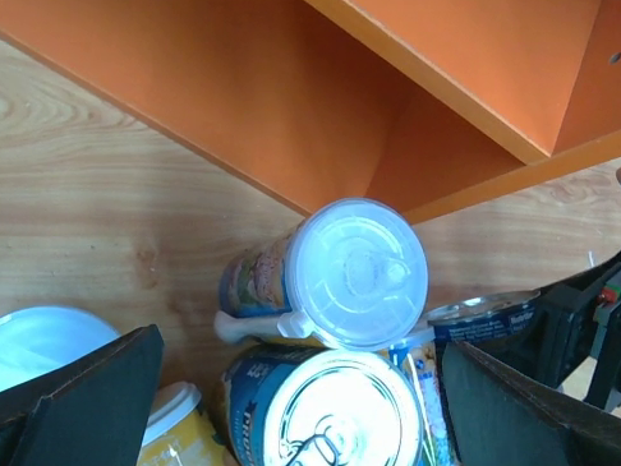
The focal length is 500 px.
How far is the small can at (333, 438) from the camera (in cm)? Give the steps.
Real span ≈ 9.9 cm
Edges: (228, 430), (419, 446)
Apparent span = √((419 - 228)² + (446 - 430)²) = 192 px
Distance = focal length × real span / apparent span = 500 × 9.9 / 192 = 25.8 cm
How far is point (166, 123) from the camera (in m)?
0.318
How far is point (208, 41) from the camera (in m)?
0.333
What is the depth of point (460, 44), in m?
0.183
